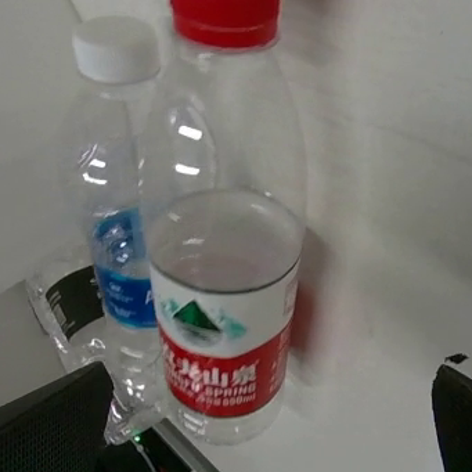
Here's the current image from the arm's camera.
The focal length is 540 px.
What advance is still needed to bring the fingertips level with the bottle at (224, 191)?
3.1 inches.
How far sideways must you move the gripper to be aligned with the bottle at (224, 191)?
Left: 0.8 inches.
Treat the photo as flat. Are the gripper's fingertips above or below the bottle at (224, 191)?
Below.
